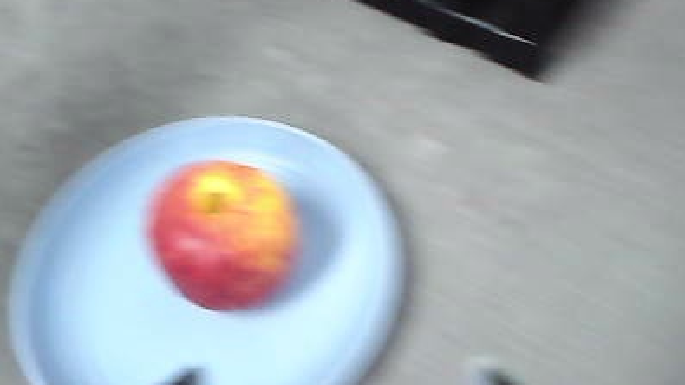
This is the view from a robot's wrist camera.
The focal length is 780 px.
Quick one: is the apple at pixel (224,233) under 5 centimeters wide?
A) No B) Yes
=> A
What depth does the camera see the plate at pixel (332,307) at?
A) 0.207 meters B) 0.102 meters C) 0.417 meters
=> C
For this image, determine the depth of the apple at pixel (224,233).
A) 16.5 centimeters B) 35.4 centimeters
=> B
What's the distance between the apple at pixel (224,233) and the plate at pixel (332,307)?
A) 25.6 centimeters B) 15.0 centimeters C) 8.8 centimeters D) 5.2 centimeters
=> C
